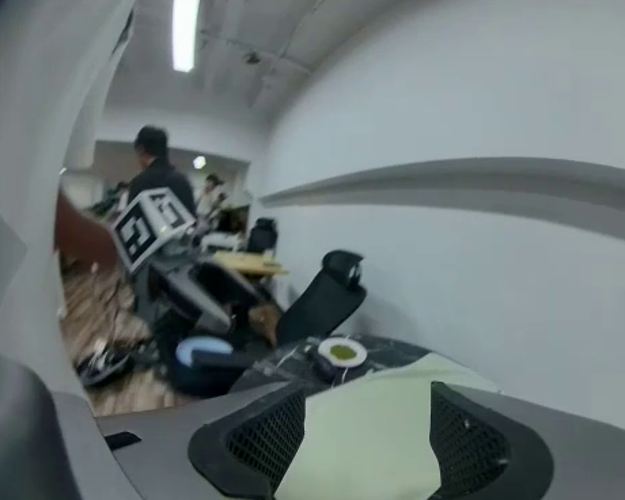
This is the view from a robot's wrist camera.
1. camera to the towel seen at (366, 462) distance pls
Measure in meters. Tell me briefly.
Approximately 0.238 metres.
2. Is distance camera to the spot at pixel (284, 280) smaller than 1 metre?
No.
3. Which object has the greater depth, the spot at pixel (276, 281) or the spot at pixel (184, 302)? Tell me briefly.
I'd go with the spot at pixel (276, 281).
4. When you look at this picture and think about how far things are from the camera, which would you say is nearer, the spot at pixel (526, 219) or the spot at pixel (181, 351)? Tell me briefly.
The spot at pixel (526, 219) is the nearer one.
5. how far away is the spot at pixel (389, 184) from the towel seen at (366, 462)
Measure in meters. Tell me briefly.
roughly 1.255 metres
